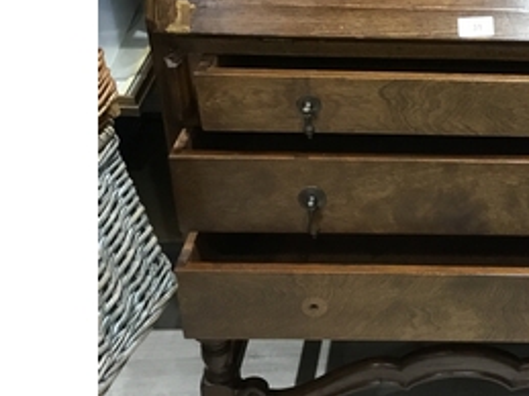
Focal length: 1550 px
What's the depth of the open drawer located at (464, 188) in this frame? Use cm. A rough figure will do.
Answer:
190
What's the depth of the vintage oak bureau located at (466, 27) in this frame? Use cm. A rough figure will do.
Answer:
186
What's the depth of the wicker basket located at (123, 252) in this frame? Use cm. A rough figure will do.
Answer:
189
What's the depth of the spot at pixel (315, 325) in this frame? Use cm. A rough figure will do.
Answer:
196
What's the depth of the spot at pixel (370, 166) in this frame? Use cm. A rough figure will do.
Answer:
188
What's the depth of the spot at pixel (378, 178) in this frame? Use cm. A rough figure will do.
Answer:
189
